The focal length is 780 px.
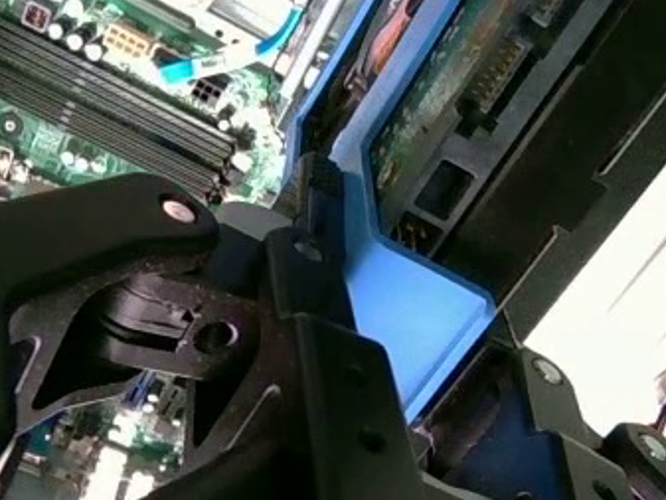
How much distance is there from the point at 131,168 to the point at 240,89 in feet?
0.226

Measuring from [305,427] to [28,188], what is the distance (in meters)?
0.354

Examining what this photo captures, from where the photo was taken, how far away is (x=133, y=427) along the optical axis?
1.548 feet

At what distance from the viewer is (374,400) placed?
8.8 centimetres

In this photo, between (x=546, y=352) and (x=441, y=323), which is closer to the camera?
(x=441, y=323)

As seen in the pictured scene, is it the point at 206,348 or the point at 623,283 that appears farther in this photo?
the point at 623,283

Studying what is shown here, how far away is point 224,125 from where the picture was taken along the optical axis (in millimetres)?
375

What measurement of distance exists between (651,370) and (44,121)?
1.222 feet

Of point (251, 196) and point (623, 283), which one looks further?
point (623, 283)

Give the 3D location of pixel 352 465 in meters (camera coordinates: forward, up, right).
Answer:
(0.076, -0.021, 0.002)

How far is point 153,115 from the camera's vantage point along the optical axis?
37.7 centimetres

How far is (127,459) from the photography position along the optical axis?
1.561 ft

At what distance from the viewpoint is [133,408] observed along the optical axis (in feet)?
1.521

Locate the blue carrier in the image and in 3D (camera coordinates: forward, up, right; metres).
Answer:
(416, 311), at (0.135, -0.011, 0.014)

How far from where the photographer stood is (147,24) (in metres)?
0.363

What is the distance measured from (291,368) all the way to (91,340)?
0.032m

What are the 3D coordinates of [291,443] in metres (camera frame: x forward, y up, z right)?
(0.082, -0.021, -0.004)

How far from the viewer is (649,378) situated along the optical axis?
475 mm
